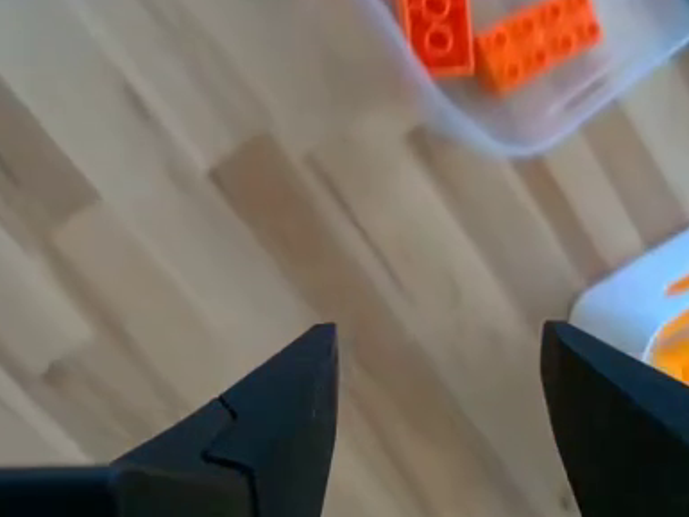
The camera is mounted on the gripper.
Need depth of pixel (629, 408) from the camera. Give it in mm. 71 mm
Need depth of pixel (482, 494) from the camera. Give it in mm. 343 mm
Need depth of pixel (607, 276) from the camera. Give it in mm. 337 mm
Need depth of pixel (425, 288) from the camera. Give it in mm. 320 mm
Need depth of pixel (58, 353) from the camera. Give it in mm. 296 mm
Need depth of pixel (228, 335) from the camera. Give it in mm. 308 mm
